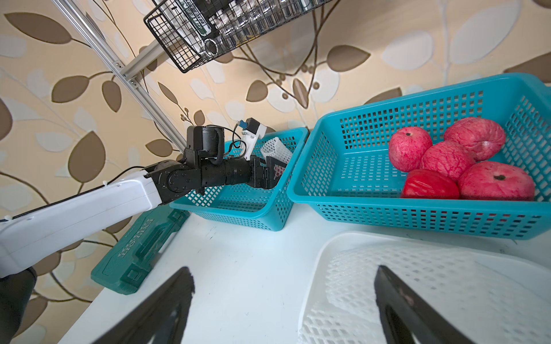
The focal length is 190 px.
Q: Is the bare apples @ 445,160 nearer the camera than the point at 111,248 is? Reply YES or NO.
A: YES
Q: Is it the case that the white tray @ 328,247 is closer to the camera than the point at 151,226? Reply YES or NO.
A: YES
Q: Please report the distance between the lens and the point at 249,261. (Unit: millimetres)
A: 405
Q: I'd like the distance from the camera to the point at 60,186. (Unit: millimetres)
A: 559
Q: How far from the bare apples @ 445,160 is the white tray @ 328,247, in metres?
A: 0.219
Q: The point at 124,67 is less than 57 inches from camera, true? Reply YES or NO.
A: YES
